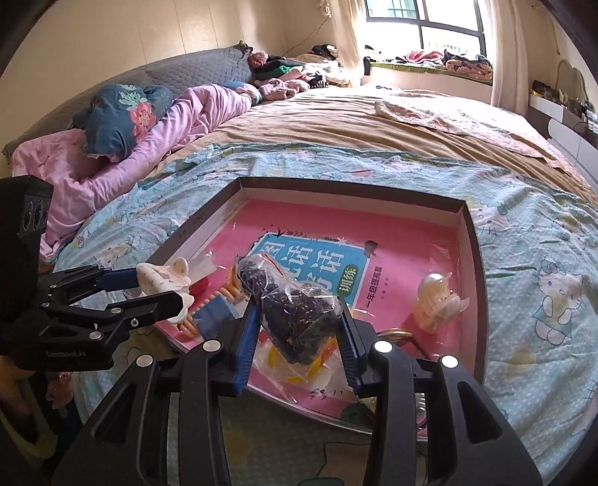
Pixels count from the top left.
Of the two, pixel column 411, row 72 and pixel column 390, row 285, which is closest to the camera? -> Pixel column 390, row 285
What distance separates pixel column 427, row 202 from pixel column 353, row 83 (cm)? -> Around 235.3 cm
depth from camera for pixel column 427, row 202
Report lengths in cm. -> Around 22.2 cm
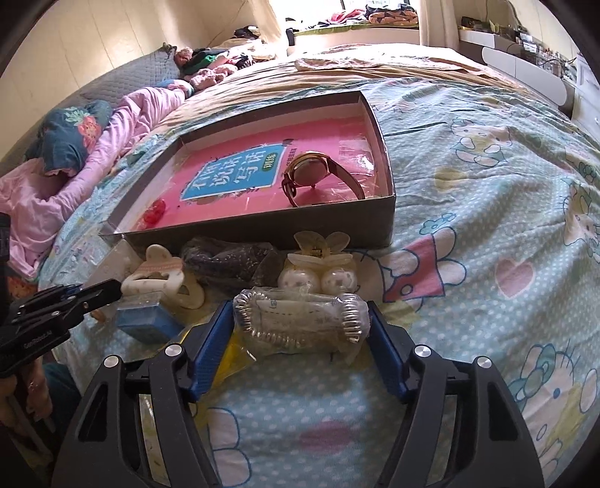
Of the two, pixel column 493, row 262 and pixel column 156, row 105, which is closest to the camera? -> Pixel column 493, row 262
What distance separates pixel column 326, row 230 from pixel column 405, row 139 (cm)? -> Around 16.5 cm
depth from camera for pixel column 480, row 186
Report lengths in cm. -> Around 14.2 cm
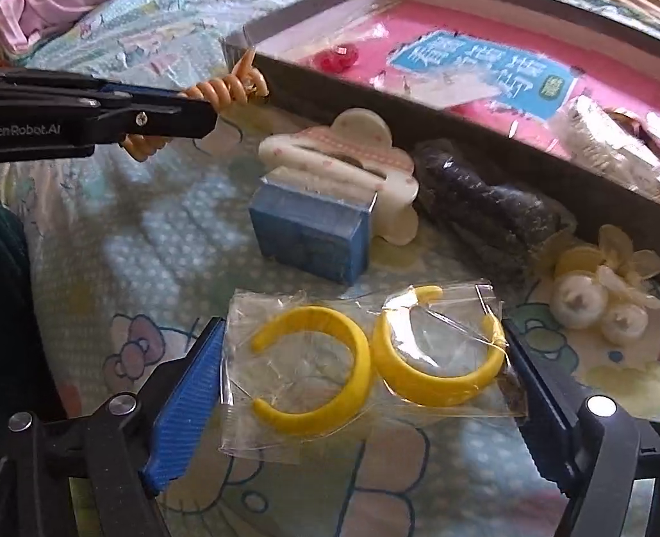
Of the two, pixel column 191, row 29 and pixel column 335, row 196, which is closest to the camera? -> Pixel column 335, row 196
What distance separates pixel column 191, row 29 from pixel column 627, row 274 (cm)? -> Around 41.7 cm
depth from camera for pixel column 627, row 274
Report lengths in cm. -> Around 11.7 cm
